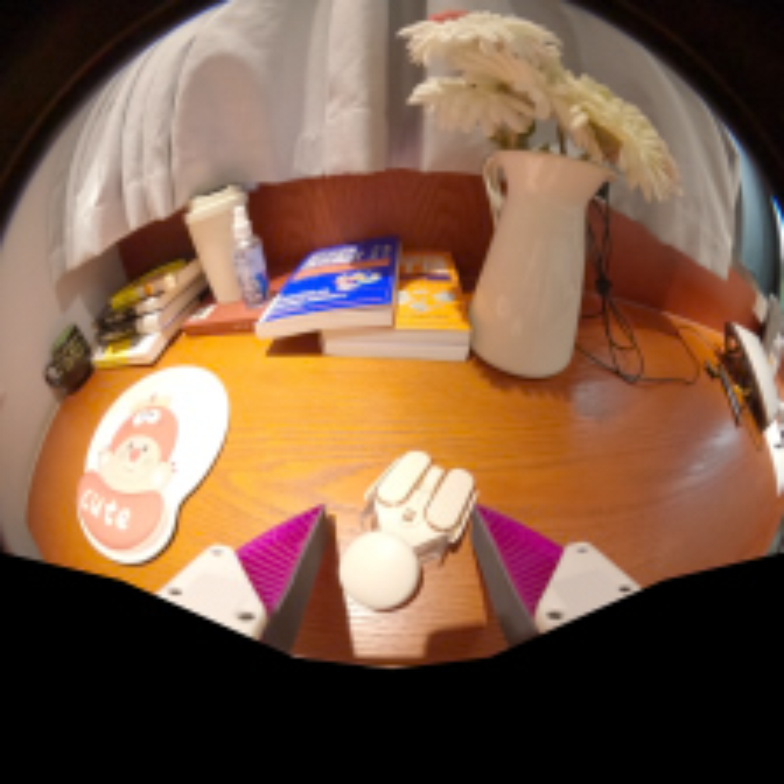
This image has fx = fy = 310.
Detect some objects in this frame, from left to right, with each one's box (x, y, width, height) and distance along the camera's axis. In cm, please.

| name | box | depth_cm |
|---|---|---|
| white plastic device | [158, 546, 112, 94] | 7.1 |
| orange book | [182, 298, 88, 38] | 35.0 |
| white cup | [186, 186, 62, 115] | 27.2 |
| clear spray bottle | [234, 206, 36, 102] | 31.4 |
| blue book | [256, 238, 143, 102] | 31.6 |
| orange book | [322, 248, 147, 112] | 30.6 |
| white round object | [340, 532, 80, 77] | 14.4 |
| white plastic device | [364, 452, 112, 108] | 17.3 |
| white pitcher vase | [469, 150, 143, 228] | 25.1 |
| white plastic device | [536, 542, 104, 92] | 7.1 |

